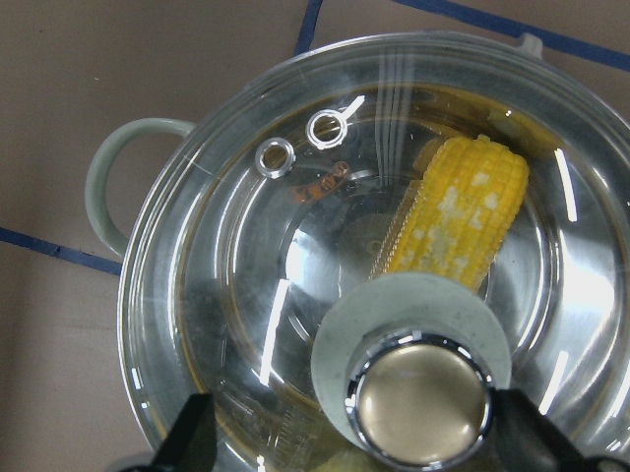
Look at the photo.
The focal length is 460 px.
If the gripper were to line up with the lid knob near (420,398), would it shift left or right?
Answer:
right
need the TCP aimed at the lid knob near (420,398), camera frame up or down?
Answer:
up
